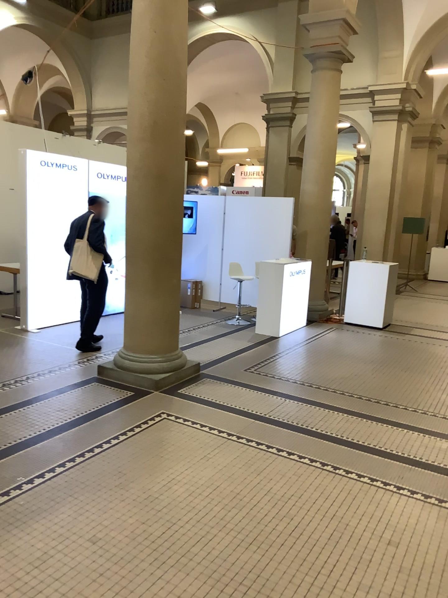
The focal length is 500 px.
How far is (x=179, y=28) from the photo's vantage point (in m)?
4.30

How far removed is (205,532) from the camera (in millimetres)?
2508

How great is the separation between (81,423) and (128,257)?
153 centimetres

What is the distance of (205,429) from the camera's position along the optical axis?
371cm

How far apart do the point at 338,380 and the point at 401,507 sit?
2.17 m

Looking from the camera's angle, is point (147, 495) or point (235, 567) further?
point (147, 495)

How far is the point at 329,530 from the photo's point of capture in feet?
8.48

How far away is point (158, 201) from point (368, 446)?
2.66m

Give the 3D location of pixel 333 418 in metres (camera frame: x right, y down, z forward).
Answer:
(0.88, 0.98, 4.05)

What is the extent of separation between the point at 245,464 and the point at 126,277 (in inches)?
82.5

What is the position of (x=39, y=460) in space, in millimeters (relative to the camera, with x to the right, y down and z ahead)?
(-1160, 1019, 3119)

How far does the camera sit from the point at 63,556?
2.29m

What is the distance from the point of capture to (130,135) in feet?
14.0

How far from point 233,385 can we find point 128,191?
201 centimetres

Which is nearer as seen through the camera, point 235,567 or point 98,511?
point 235,567

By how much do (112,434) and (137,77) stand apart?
9.49 ft

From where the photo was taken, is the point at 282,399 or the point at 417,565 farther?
the point at 282,399

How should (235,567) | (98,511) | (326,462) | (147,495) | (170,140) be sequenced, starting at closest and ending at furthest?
(235,567) → (98,511) → (147,495) → (326,462) → (170,140)

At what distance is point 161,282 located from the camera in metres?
4.56

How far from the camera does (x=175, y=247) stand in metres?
4.57

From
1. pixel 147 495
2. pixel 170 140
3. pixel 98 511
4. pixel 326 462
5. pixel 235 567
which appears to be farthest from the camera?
pixel 170 140

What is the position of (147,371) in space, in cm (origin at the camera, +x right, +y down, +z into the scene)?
(-71, 68, 455)

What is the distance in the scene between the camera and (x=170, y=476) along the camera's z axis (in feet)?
9.90
